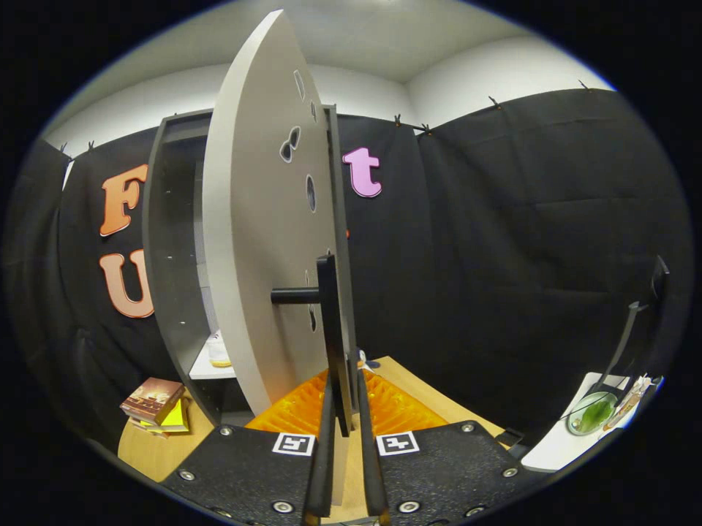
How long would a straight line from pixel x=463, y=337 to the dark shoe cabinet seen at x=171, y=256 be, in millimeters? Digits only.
1190
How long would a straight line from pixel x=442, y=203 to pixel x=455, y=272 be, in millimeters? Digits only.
392
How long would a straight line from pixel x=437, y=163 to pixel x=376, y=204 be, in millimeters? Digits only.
440
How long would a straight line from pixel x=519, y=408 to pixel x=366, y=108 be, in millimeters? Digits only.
1965
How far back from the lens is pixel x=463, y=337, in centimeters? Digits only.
102.1
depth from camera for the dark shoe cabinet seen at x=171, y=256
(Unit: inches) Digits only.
15.3
